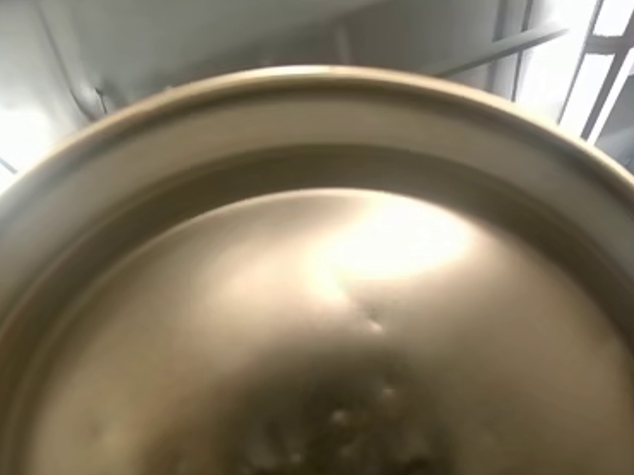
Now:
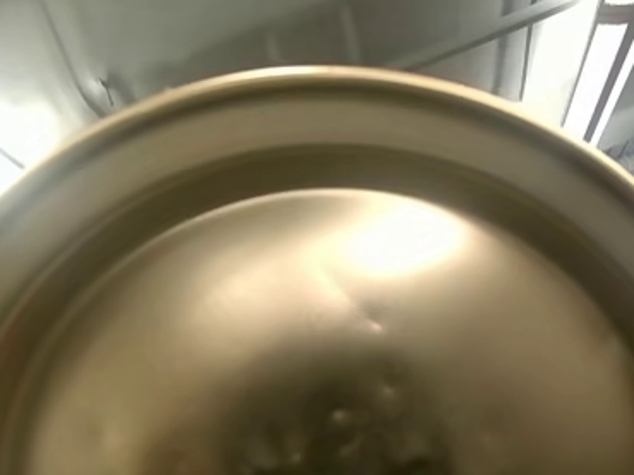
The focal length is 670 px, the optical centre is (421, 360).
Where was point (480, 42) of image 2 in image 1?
[471, 65]
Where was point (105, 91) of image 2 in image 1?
[99, 99]
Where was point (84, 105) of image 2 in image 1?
[78, 112]
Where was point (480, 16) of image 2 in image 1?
[472, 41]
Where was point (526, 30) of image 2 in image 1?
[517, 56]
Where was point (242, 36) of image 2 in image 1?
[238, 51]
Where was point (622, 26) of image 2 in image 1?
[609, 56]
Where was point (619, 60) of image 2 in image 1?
[606, 88]
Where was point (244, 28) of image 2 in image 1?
[240, 42]
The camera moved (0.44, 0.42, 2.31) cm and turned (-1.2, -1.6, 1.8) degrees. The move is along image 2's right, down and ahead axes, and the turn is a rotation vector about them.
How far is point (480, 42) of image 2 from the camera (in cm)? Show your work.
Same point in image 1: (471, 65)
Lens distortion: small
Corrected for the turn = (471, 65) rotated by (1.2, 1.6, -1.8) degrees = (481, 46)
Parallax in y = 46 - 42 = 4 px, too small to triangulate
Depth by eye: about 207.5 cm
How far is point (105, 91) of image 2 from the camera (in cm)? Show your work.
Same point in image 1: (99, 99)
Lens distortion: small
Corrected for the turn = (99, 99) rotated by (1.2, 1.6, -1.8) degrees = (111, 96)
Parallax in x = 111 - 105 = 6 px, too small to triangulate
Depth by eye: about 181.9 cm
